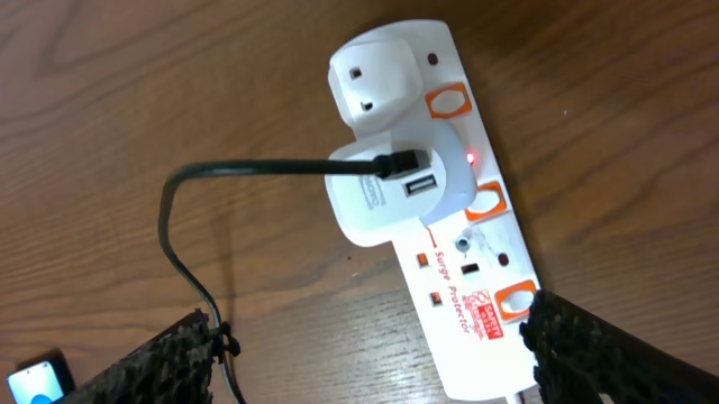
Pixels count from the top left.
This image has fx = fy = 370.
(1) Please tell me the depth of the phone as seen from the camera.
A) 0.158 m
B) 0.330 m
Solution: B)
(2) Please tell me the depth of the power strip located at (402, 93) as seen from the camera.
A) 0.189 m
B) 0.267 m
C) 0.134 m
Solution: A)
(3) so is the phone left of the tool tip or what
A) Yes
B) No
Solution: A)
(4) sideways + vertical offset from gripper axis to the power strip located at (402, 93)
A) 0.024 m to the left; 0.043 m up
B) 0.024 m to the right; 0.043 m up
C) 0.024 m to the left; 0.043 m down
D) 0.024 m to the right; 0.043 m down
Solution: B)
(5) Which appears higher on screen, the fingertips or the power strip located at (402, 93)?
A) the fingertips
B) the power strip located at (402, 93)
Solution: B)
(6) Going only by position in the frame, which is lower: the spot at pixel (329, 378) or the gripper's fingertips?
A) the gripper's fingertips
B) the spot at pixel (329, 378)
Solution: B)
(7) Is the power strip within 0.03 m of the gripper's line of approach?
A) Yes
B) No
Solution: B)
